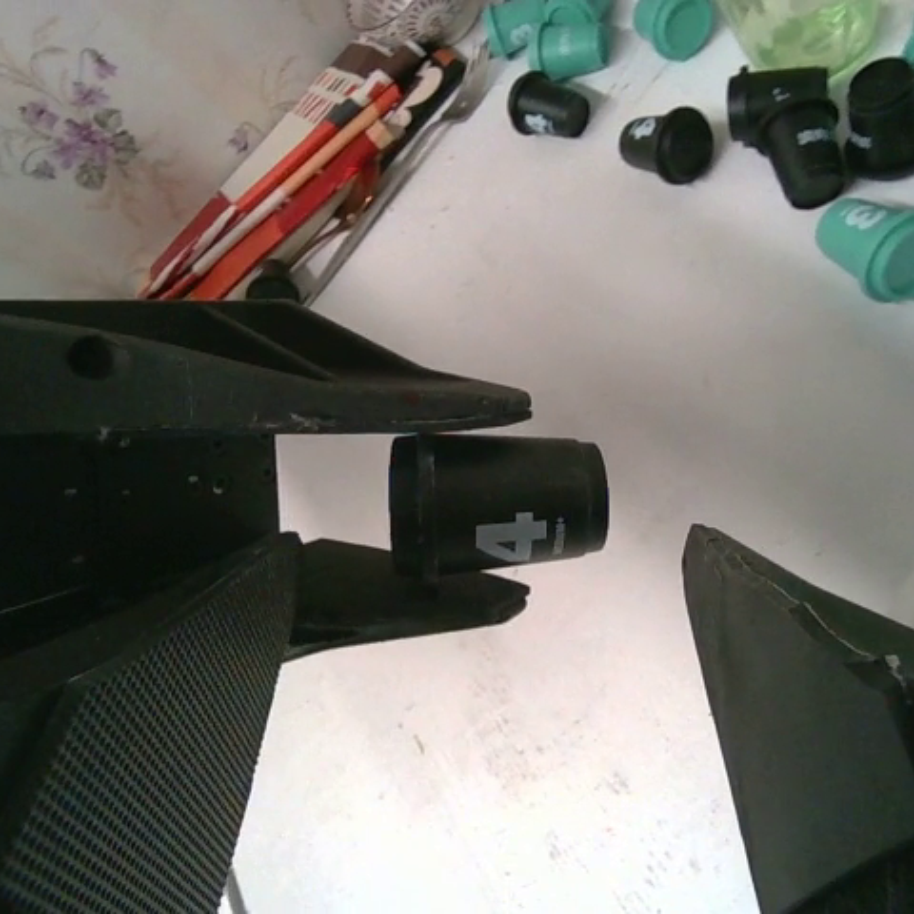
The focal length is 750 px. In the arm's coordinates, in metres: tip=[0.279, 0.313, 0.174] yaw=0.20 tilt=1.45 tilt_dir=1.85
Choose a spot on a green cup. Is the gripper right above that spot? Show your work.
Green cup: pixel (895, 248)
Spot straight below the gripper: (464, 552)
Error right in the picture ≈ 0.100 m
Error up in the picture ≈ 0.147 m
Picture right, in the arm's axes = (cos(yaw), sin(yaw)) = (cos(0.20), sin(0.20)) = (0.980, 0.199)
Picture up, in the arm's axes = (-sin(yaw), cos(yaw)) = (-0.199, 0.980)
Move = error right × picture right + error up × picture up = 0.100 × (0.980, 0.199) + 0.147 × (-0.199, 0.980) = (0.069, 0.164) m
New position = tip + move = (0.279, 0.313) + (0.069, 0.164) = (0.348, 0.477) m
Distance to move = √(0.069² + 0.164²) = 0.178 m
Lined up (within 0.02 m)? 0.178 ≥ 0.02, so no
